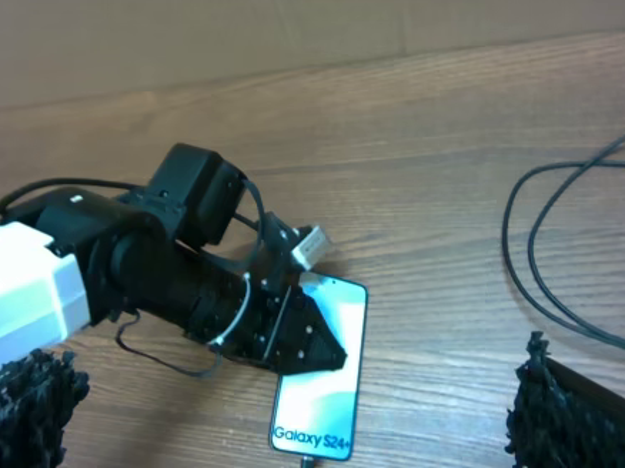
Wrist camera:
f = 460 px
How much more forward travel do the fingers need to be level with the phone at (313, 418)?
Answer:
223 millimetres.
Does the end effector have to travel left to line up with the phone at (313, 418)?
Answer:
No.
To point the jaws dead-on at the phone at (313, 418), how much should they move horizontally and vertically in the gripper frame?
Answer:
Right: 12 millimetres, then down: 267 millimetres.
